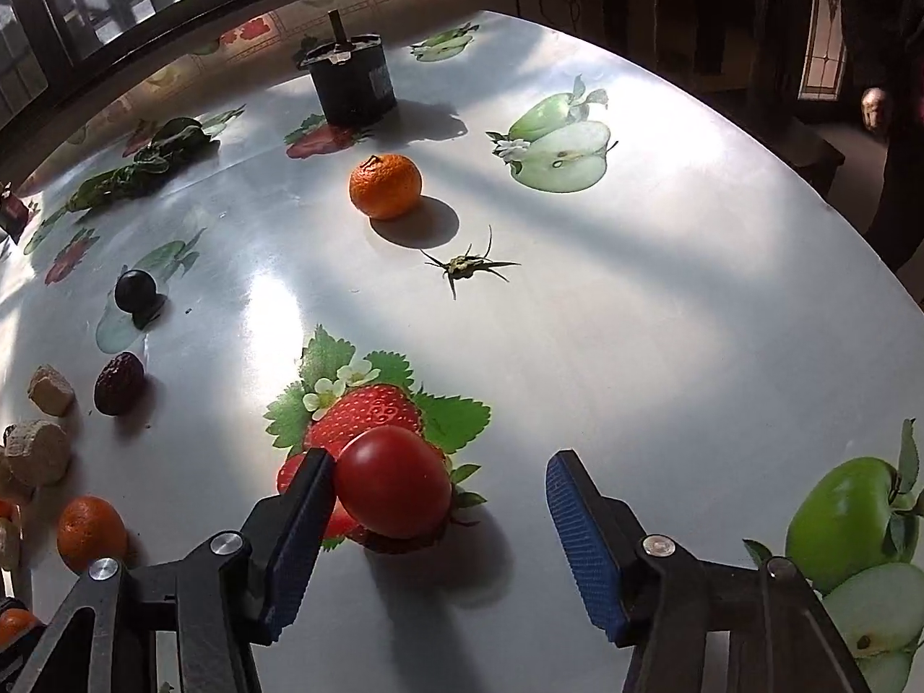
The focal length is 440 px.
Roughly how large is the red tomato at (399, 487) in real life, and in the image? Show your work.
Physical size ≈ 3.2 cm
Edges: (347, 444), (440, 522)
Apparent size = √((440 − 347)² + (522 − 444)²) = 121 px
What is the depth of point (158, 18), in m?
0.824
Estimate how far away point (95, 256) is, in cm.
27.3
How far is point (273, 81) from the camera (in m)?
0.436
